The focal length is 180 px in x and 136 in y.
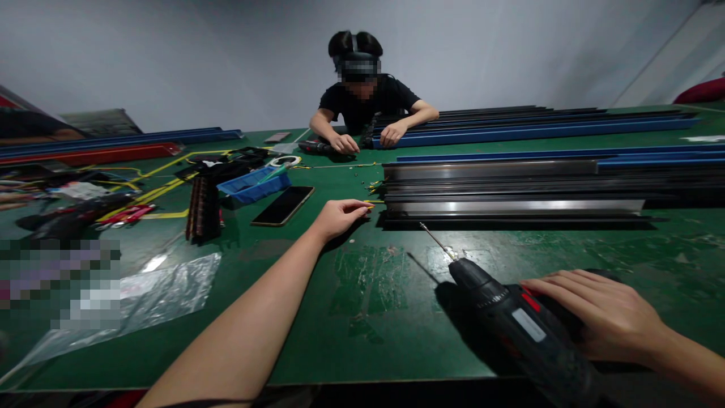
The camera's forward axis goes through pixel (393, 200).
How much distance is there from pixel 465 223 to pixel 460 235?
50mm

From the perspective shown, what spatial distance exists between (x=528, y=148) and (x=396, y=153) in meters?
0.477

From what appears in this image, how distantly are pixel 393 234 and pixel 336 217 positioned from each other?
116 millimetres

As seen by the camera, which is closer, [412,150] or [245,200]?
[245,200]

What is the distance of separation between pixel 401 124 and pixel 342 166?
0.315m

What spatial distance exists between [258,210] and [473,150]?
2.358 ft

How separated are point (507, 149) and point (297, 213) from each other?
2.421ft

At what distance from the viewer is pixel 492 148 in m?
0.669

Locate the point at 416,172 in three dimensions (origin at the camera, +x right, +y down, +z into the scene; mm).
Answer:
(57, -94, 461)

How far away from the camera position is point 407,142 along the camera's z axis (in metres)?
0.693

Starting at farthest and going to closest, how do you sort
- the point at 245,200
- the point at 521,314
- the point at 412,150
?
the point at 412,150, the point at 245,200, the point at 521,314

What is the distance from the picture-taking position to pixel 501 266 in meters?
0.288

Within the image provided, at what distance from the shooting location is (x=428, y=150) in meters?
0.678

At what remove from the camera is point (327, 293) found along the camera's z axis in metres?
0.273

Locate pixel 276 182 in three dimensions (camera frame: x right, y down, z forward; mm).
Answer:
(-314, -65, 485)

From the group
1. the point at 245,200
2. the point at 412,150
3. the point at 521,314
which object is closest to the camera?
the point at 521,314

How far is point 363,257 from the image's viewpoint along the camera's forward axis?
0.317 metres

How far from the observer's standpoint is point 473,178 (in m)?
0.448

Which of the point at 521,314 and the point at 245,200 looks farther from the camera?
the point at 245,200

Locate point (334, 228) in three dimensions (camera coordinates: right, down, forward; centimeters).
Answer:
(-10.2, 6.3, 31.0)

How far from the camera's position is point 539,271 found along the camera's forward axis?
0.278 meters

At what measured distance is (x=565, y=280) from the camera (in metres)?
0.210
